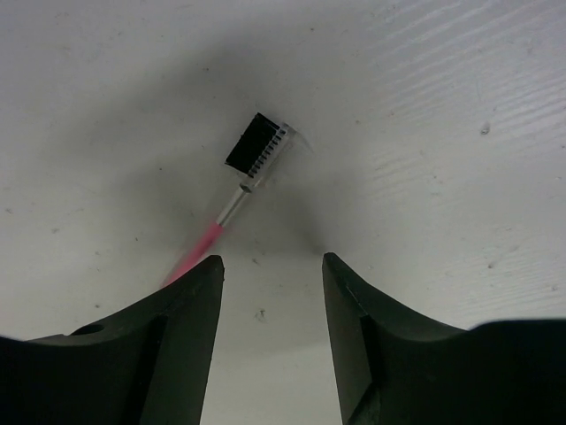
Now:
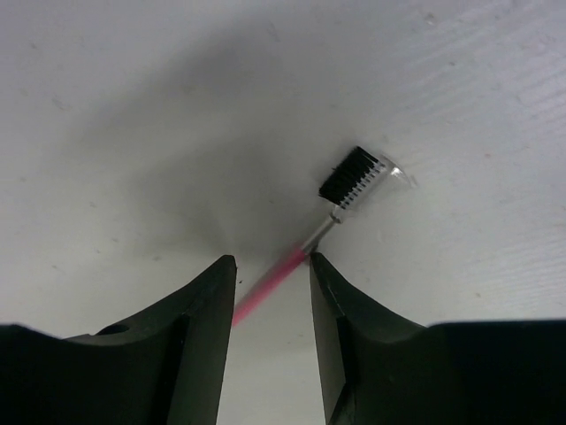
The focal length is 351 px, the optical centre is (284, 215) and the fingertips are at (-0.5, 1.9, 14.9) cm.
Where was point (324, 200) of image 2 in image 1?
[233, 169]
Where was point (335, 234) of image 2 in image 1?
[249, 204]
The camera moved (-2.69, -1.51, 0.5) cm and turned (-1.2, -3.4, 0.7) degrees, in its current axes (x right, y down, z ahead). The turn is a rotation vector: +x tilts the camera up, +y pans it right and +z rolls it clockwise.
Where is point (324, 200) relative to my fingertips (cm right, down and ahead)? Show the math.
Same point in image 1: (233, 169)
Lens distortion: small
With the camera's turn undone = (233, 169) rotated by (1.2, 3.4, -0.7) degrees = (253, 162)
Parallax in x = 253 - 324 = -71 px
Pixels from centre = 253 - 284 = -31 px
Depth = (focal length * move right - pixels from centre * move ahead) / parallax = (351 * (-2.69) - (-31) * 0.5) / (-71) = (-944.19 - (-15.5)) / (-71) = -928.69 / (-71) = 13.1 cm
Right of the camera = (x - centre x) * depth / focal length = (324 - 284) * 13.1 / 351 = 1.5 cm
Down from the camera = (y - centre y) * depth / focal length = (200 - 215) * 13.1 / 351 = -0.6 cm
From the fingertips = (right, down, depth) - fingertips = (1.5, -0.6, 13.1) - (-0.5, 1.9, 14.9) = (2.0, -2.5, -1.8) cm
Between the fingers? no
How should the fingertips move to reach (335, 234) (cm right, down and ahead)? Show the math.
Same point in image 1: (249, 204)
Lens distortion: small
With the camera's turn undone = (249, 204) rotated by (1.2, 3.4, -0.7) degrees = (270, 197)
Parallax in x = 270 - 335 = -65 px
Pixels from centre = 270 - 284 = -14 px
Depth = (focal length * move right - pixels from centre * move ahead) / parallax = (351 * (-2.69) - (-14) * 0.5) / (-65) = (-944.19 - (-7)) / (-65) = -937.19 / (-65) = 14.4 cm
Right of the camera = (x - centre x) * depth / focal length = (335 - 284) * 14.4 / 351 = 2.1 cm
Down from the camera = (y - centre y) * depth / focal length = (234 - 215) * 14.4 / 351 = 0.8 cm
From the fingertips = (right, down, depth) - fingertips = (2.1, 0.8, 14.4) - (-0.5, 1.9, 14.9) = (2.6, -1.1, -0.5) cm
Between the fingers? maybe
